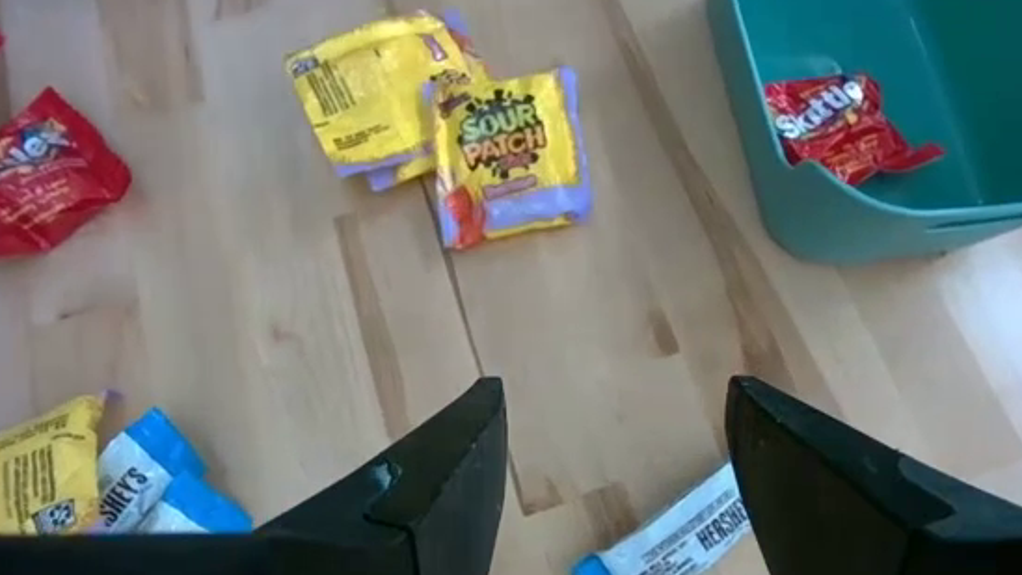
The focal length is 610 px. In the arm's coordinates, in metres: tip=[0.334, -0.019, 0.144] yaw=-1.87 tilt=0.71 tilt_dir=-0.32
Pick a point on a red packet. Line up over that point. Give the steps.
Red packet: pixel (844, 127)
Spot straight below the gripper: (596, 477)
Error right in the picture ≈ 0.122 m
Error up in the picture ≈ 0.162 m
Picture right, in the arm's axes = (cos(yaw), sin(yaw)) = (cos(-1.87), sin(-1.87)) = (-0.295, -0.956)
Picture up, in the arm's axes = (-sin(yaw), cos(yaw)) = (0.956, -0.295)
Move = error right × picture right + error up × picture up = 0.122 × (-0.295, -0.956) + 0.162 × (0.956, -0.295) = (0.119, -0.164) m
New position = tip + move = (0.334, -0.019) + (0.119, -0.164) = (0.453, -0.183) m
Length of the move = √(0.119² + (-0.164)²) = 0.203 m
Lined up before moving (within 0.02 m)? 0.203 ≥ 0.02, so no
